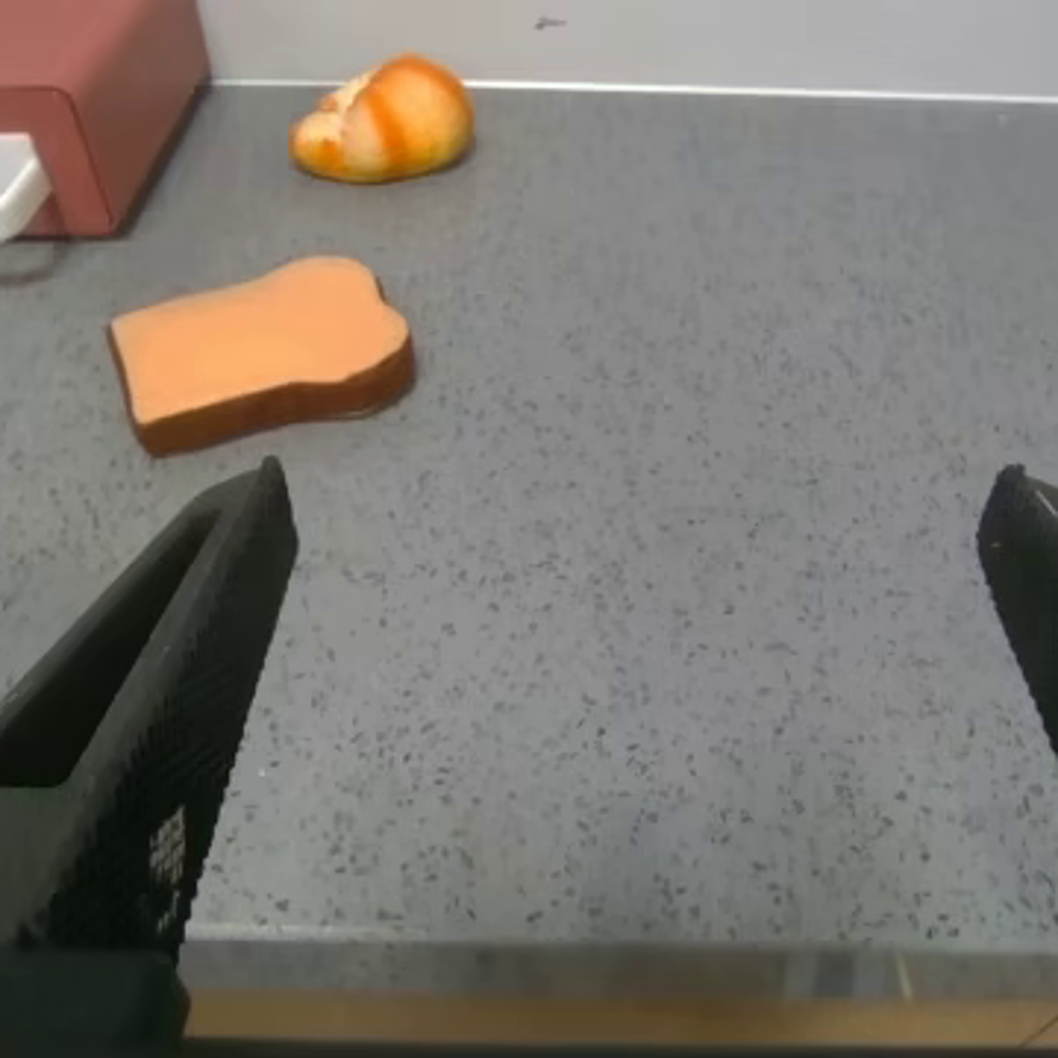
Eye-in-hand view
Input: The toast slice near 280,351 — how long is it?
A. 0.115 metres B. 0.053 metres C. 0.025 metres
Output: A
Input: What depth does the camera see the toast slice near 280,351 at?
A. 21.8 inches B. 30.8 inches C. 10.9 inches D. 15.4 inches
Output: D
